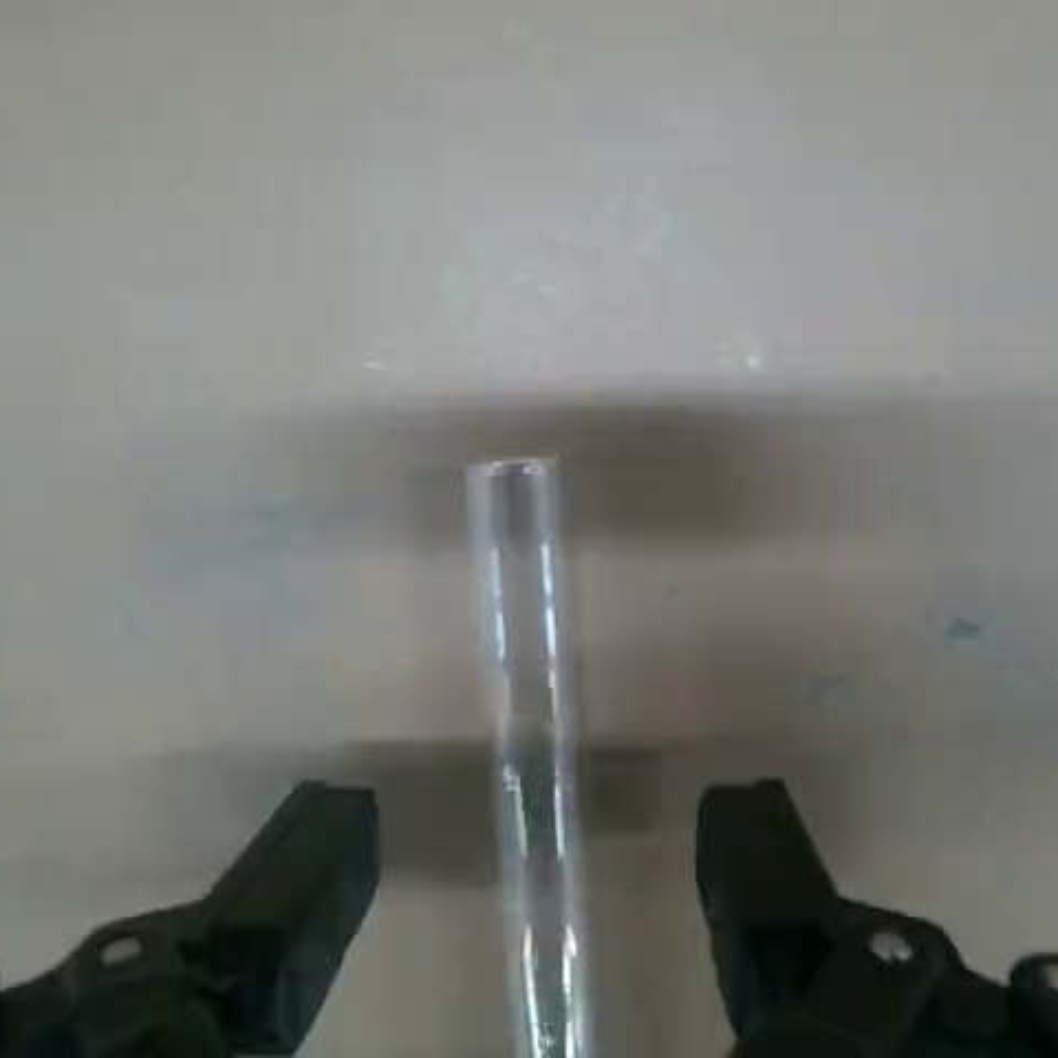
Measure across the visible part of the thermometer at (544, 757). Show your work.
Physical size ≈ 1.7 cm
Edge pixels: (497, 761), (576, 755)
Apparent size = √((576 − 497)² + (761 − 755)²) = 79 px
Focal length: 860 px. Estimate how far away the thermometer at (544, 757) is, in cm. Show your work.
Depth = focal length × physical size / apparent size = 860 × 1.7 / 79 = 18.5 cm
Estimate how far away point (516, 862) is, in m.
0.187
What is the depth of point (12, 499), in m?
0.177
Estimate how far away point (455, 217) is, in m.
0.165
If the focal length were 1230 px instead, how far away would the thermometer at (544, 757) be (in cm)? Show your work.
Depth = focal length × physical size / apparent size = 1230 × 1.7 / 79 = 26.5 cm
